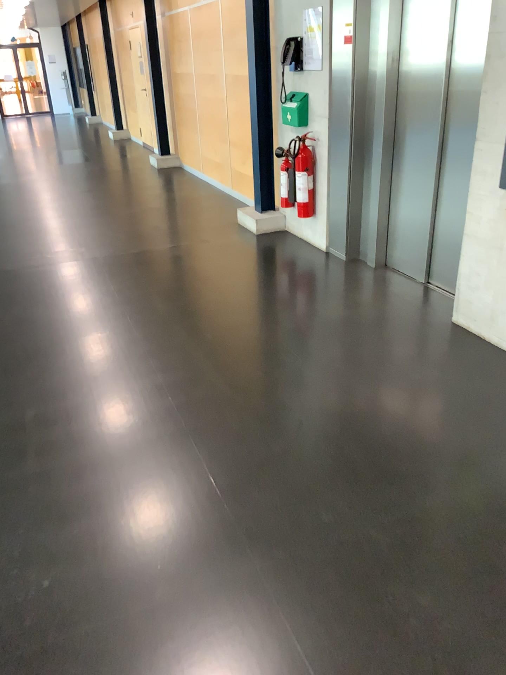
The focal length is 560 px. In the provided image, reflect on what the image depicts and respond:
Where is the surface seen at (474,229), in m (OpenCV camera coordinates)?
(1.21, -0.55, 3.07)

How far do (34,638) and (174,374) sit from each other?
153cm

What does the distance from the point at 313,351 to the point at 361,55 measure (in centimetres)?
217

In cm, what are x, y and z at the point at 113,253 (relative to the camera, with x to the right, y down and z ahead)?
(-121, -67, 491)

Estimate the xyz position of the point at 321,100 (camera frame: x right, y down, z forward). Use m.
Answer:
(0.54, -1.78, 4.35)

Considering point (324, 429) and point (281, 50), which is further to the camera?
point (281, 50)

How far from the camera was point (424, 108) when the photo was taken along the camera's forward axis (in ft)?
11.8

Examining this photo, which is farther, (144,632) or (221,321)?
(221,321)

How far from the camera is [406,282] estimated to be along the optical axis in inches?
160

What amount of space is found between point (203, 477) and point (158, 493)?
187 mm

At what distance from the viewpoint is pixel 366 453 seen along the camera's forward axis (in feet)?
7.65

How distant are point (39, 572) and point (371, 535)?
1.12m

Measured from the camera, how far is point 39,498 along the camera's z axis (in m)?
2.18

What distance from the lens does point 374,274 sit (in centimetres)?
425

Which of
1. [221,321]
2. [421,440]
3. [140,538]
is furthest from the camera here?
[221,321]

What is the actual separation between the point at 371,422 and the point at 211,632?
1.21m

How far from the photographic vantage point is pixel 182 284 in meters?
4.19

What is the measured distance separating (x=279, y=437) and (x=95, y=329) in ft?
5.32

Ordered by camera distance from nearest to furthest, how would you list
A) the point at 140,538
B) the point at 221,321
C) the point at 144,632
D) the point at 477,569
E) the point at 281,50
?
the point at 144,632, the point at 477,569, the point at 140,538, the point at 221,321, the point at 281,50

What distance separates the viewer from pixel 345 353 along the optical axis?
3.13 m

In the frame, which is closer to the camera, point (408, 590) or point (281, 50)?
point (408, 590)

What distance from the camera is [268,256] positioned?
468cm

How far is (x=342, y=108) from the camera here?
13.2 feet
